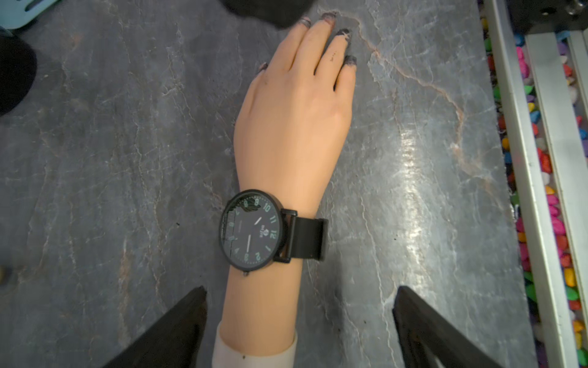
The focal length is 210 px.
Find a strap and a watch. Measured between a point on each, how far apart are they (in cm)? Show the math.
Strap: at (309, 229), depth ≈ 12.2 cm
Watch: at (264, 234), depth ≈ 11.4 cm
Offset in the image plane ≈ 2.5 cm
Depth offset = 12.2 - 11.4 = 0.8 cm
Total distance = √(offset in the image plane² + depth offset²) = √(2.5² + 0.8²) = 2.6 cm
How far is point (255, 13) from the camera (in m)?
0.20
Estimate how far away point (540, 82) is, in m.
0.16
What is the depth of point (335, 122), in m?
0.14
